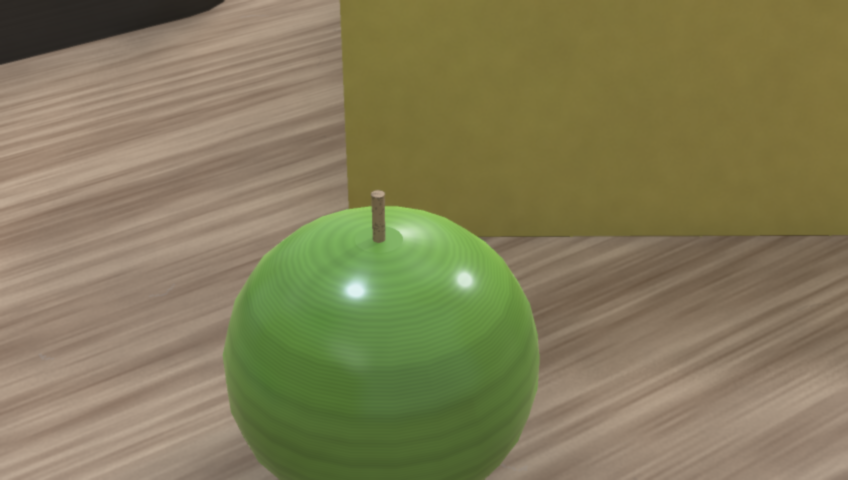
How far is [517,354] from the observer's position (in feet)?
0.732

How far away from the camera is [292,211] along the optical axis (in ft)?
1.123

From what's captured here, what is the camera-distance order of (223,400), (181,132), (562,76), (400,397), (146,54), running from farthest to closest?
(146,54)
(181,132)
(562,76)
(223,400)
(400,397)

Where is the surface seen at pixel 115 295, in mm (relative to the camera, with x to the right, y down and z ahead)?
(-81, 15, 309)

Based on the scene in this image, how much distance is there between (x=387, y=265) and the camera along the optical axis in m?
0.219

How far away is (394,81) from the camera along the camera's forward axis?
0.303m

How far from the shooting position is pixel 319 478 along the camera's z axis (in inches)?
8.60

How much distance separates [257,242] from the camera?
0.329 meters

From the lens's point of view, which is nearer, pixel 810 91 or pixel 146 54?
pixel 810 91

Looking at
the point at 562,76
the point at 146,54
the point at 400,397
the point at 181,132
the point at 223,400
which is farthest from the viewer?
the point at 146,54

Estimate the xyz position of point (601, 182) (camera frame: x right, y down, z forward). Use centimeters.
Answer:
(4.8, -1.6, 32.0)

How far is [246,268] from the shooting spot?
319 millimetres

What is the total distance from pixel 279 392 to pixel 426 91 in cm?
11.5

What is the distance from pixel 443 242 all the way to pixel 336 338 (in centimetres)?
3.0

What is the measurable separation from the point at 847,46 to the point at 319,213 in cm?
15.0

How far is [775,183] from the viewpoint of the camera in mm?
321

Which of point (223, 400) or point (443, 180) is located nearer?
point (223, 400)

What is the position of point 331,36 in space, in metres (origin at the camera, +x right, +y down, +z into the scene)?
(-0.035, -0.077, 0.444)

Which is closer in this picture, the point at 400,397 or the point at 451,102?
the point at 400,397

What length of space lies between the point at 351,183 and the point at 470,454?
118 millimetres

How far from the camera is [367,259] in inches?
8.65

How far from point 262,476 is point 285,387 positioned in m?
0.048

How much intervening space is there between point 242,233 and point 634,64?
0.388 feet
